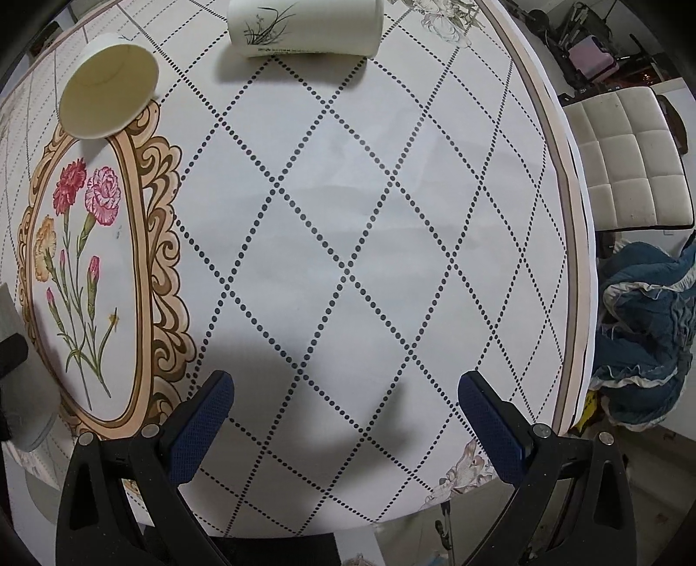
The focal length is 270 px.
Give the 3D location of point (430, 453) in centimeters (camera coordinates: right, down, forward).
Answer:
(6.5, 12.0, 17.4)

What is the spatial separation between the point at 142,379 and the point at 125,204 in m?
0.12

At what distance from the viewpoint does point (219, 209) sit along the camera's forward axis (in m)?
0.14

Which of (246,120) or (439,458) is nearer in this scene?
(246,120)

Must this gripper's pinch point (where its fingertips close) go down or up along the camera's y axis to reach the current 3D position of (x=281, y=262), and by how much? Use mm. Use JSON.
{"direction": "up", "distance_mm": 55}

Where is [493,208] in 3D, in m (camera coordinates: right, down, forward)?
(0.106, -0.062, 0.163)

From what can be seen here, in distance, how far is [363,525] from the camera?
17.3cm

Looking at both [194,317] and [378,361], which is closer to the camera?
[194,317]

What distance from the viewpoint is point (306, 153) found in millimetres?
140

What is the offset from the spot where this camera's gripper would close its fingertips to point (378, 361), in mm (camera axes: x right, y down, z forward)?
(19, 3, 29)

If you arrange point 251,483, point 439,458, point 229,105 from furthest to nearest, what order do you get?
point 439,458 → point 251,483 → point 229,105

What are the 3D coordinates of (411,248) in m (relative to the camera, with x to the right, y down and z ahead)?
(0.040, -0.028, 0.155)

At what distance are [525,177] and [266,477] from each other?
1.003ft

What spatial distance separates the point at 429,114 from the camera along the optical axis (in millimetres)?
149

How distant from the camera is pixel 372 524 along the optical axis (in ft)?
0.57

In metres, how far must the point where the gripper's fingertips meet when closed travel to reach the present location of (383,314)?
0.04

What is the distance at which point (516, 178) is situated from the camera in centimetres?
16.5

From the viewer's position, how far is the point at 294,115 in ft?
0.45

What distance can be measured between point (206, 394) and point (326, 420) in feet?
0.30

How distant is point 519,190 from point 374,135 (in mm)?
122

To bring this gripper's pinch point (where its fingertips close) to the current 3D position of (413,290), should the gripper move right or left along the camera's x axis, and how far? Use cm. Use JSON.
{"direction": "right", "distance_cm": 4.0}

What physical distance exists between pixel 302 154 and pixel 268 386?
0.452 feet

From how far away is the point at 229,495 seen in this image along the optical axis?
15.1 centimetres

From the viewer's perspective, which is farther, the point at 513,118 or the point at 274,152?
the point at 513,118

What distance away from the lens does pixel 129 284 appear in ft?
0.42

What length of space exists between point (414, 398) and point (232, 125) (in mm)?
210

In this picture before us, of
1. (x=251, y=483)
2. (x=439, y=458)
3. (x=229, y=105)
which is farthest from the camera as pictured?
(x=439, y=458)
